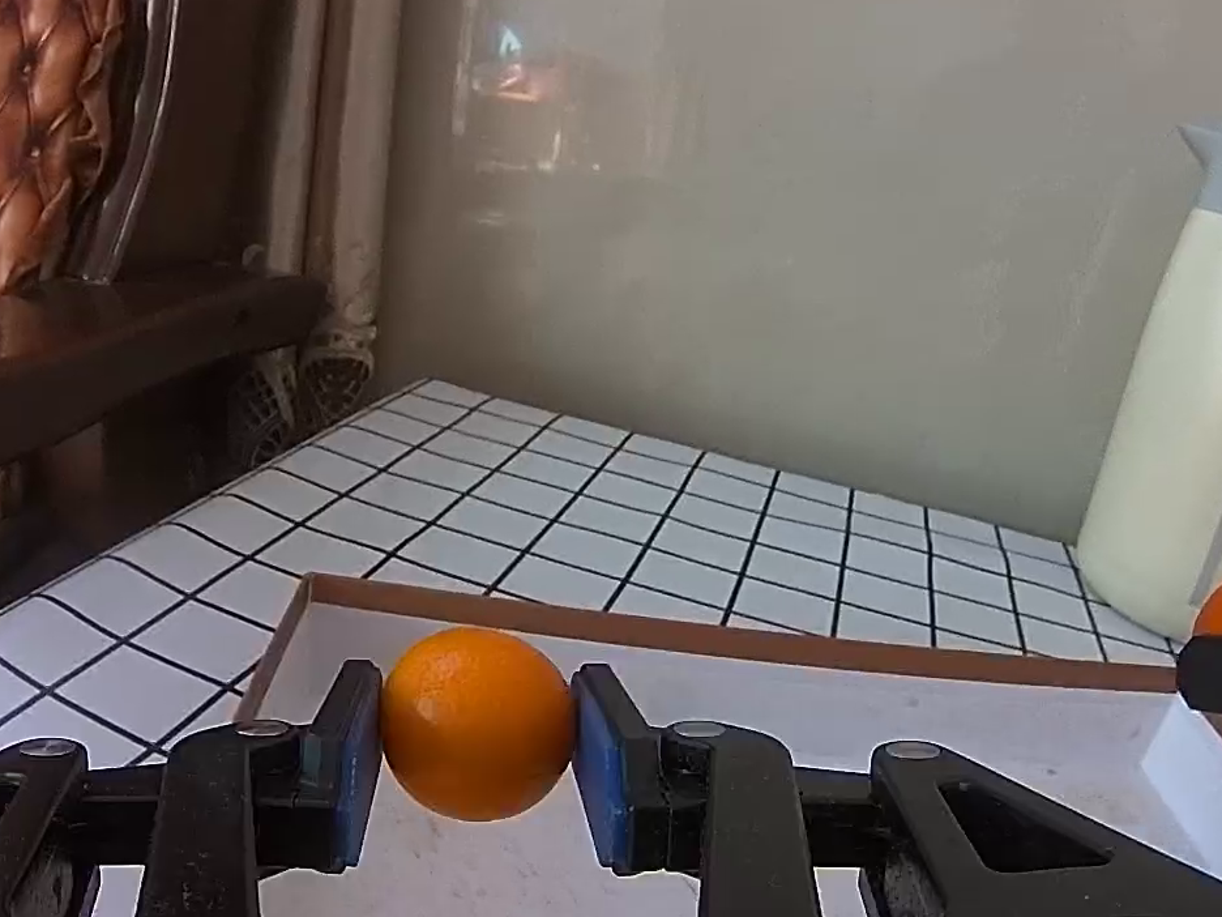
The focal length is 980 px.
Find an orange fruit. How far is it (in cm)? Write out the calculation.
Pixel: (475, 713)
Edges: (477, 628), (477, 819)
Apparent span = 819 - 628 = 191 px
Actual span: about 2.8 cm
Depth = focal length * actual span / apparent span = 980 * 2.8 / 191 = 14.4 cm
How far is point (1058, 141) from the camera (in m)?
0.489
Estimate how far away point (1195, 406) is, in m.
0.385
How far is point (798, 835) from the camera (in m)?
0.079
